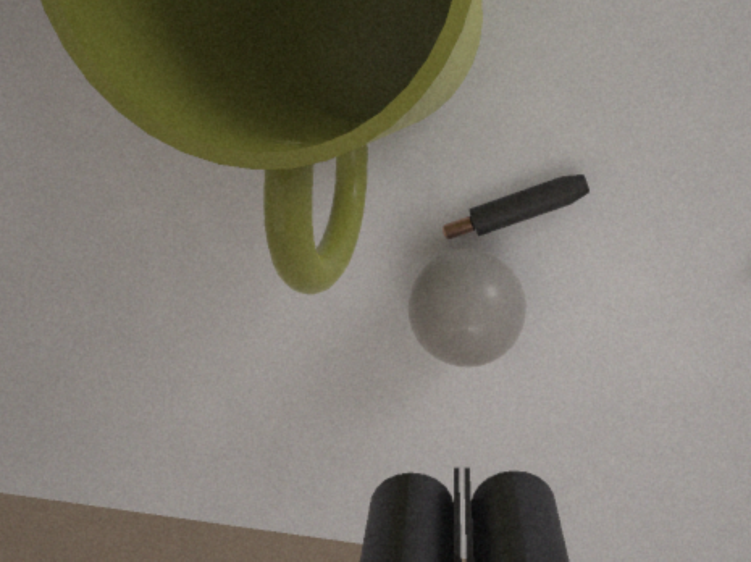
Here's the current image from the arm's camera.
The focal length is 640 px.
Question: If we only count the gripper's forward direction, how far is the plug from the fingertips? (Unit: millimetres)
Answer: 122 millimeters

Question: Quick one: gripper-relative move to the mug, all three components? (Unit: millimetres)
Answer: 57 millimeters left, 63 millimeters up and 122 millimeters forward

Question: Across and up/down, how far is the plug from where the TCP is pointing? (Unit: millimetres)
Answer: 21 millimeters right and 22 millimeters up

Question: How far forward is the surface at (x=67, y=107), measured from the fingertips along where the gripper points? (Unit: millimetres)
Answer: 142 millimeters

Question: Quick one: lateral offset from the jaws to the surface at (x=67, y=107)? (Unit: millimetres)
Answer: 137 millimeters left

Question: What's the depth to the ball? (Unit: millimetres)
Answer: 193 millimeters

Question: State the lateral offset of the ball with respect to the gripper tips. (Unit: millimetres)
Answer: 3 millimeters right

